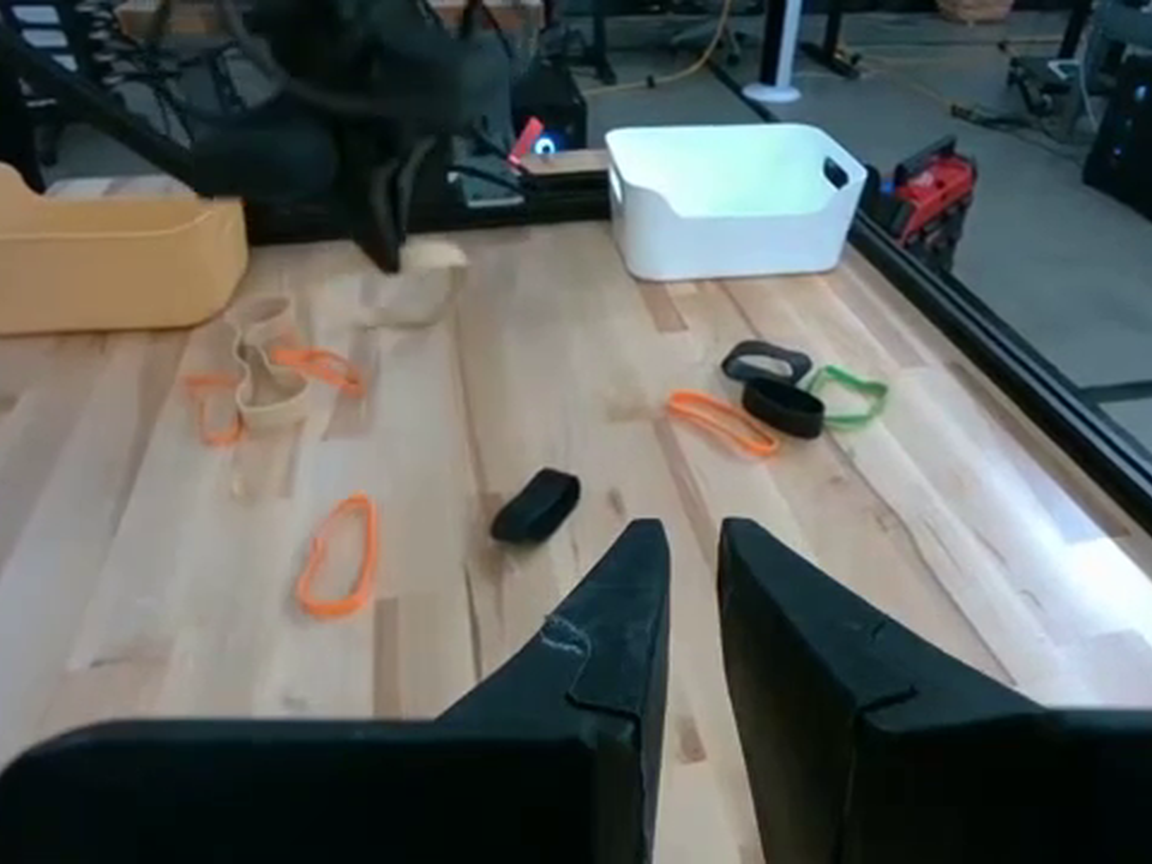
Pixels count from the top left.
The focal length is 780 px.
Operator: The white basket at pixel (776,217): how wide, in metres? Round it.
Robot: 0.19 metres
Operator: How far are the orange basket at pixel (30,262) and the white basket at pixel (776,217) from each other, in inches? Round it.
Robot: 20 inches
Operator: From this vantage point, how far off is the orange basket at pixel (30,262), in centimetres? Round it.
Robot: 50 centimetres
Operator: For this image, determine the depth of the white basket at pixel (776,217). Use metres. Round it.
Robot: 0.60 metres
